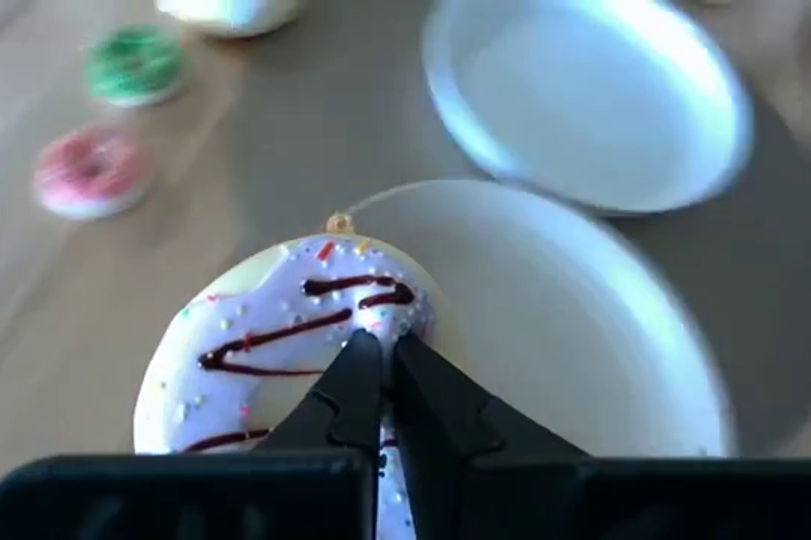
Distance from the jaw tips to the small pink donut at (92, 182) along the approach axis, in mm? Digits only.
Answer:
134
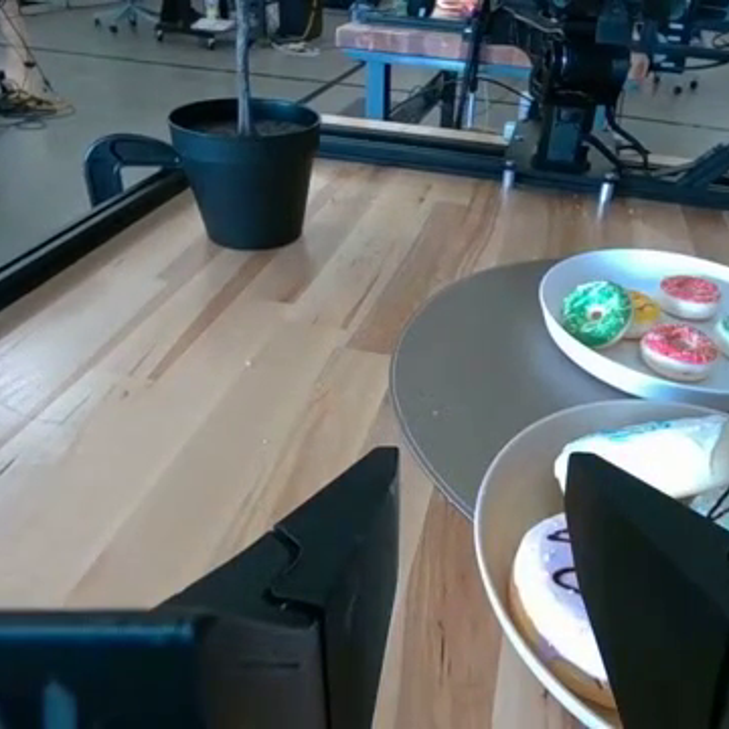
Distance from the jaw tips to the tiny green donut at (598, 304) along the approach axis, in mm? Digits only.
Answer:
335
